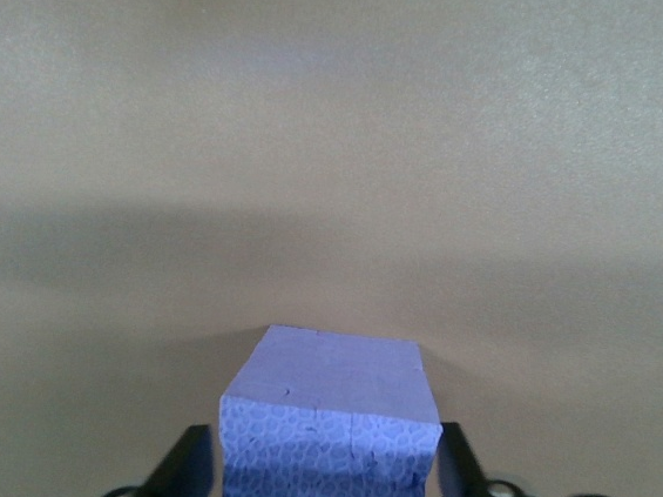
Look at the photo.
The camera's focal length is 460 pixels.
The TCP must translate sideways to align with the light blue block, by 0.4 cm to the right.
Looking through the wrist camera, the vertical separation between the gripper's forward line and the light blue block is 2.0 cm up.
